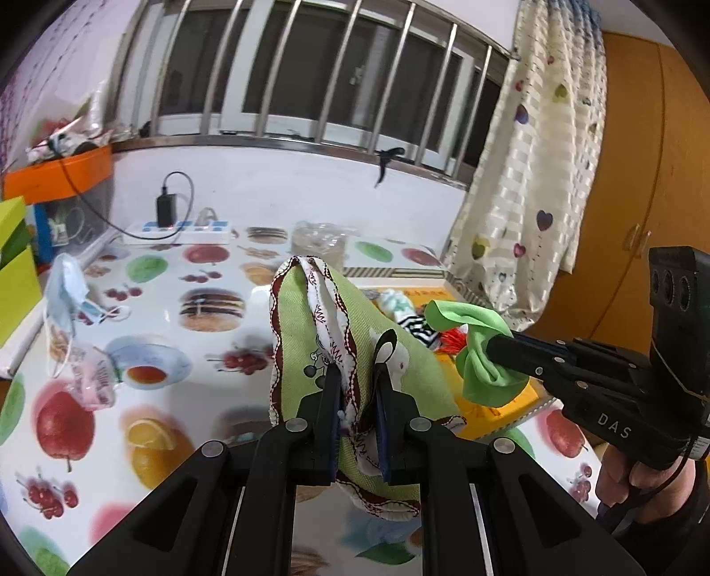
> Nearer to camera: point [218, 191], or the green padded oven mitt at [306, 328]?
the green padded oven mitt at [306, 328]
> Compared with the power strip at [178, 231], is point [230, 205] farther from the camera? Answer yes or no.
yes
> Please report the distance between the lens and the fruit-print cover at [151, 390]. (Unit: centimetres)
~21 cm
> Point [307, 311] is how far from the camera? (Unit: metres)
~0.13 m
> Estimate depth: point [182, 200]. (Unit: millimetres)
~533 mm
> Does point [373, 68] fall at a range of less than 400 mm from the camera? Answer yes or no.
no
